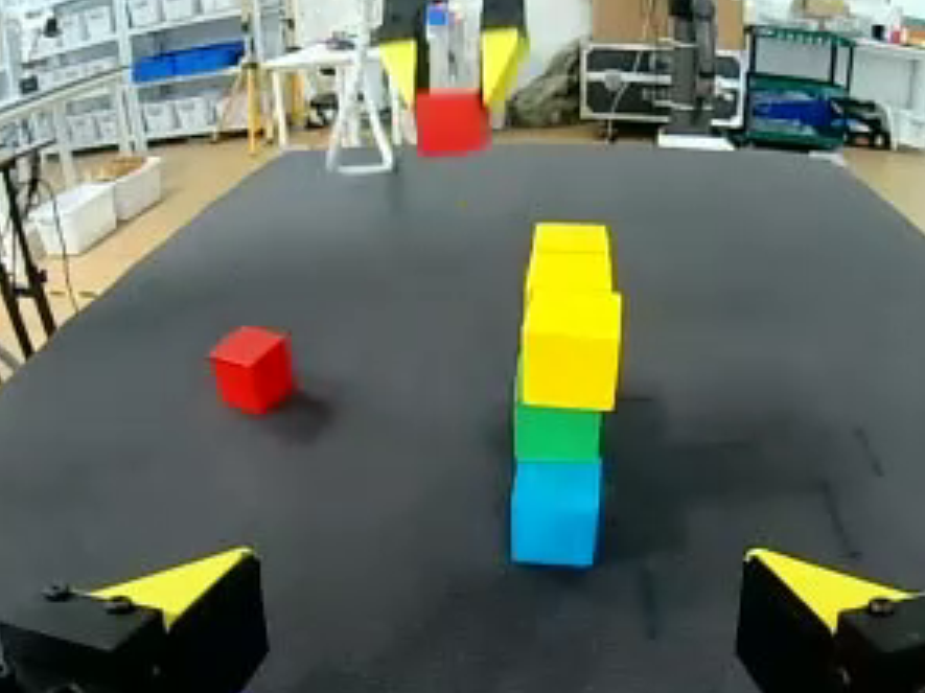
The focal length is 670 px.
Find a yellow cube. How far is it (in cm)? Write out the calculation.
Pixel: (572, 343)
Opposite edges: (572, 293), (572, 406)
Span in the image = 406 - 293 = 113 px
Real span: about 3.6 cm
Distance from the camera = focal length * real span / span in the image = 670 * 3.6 / 113 = 21.3 cm
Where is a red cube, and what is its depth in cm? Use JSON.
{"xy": [249, 365], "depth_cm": 29.8}
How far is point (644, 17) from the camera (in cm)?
368.5
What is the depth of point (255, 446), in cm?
29.0
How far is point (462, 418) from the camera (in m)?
0.311
